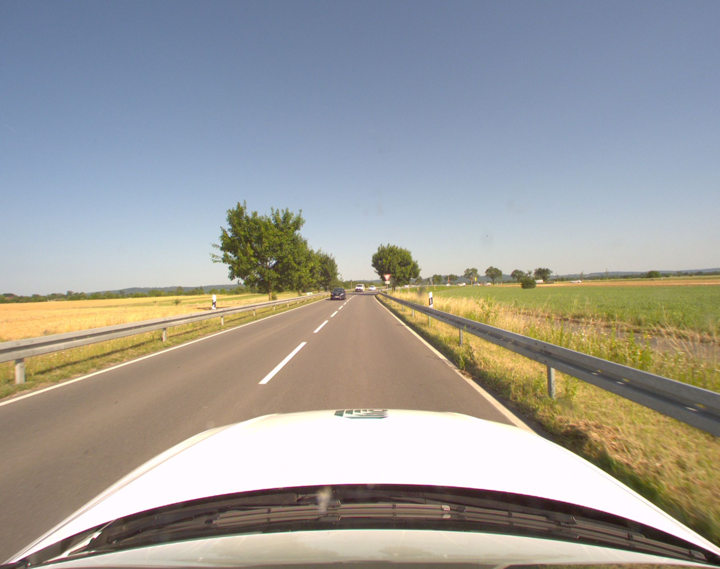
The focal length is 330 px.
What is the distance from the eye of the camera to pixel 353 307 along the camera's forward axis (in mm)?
23904

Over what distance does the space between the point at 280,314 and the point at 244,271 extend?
495 inches

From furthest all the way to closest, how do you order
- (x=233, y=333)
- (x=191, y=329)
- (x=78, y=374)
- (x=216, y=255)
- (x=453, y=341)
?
1. (x=216, y=255)
2. (x=191, y=329)
3. (x=233, y=333)
4. (x=453, y=341)
5. (x=78, y=374)

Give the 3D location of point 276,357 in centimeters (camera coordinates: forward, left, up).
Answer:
(715, 185, -159)

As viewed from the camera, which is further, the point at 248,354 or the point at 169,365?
the point at 248,354

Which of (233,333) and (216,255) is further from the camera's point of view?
(216,255)

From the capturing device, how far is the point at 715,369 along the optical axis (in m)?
4.49

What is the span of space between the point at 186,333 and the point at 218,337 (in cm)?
144

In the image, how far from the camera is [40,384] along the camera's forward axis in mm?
5371

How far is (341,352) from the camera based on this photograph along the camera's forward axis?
7.63 meters

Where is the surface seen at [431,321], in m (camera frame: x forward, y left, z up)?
(14.42, -3.16, -1.62)

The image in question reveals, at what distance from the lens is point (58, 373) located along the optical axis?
18.9ft

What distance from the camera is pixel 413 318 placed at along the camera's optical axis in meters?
15.4

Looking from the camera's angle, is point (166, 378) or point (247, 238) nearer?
point (166, 378)

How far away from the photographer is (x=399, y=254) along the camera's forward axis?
187 feet

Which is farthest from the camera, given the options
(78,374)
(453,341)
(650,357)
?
(453,341)

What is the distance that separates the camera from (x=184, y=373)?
5854 mm

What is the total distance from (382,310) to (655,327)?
41.2 ft

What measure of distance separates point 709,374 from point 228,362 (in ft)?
24.5

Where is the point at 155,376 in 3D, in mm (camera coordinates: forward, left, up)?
(5684, 3625, -1596)

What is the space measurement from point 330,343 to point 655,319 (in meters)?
11.7

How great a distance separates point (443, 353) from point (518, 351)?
228cm

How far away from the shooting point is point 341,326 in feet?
40.5
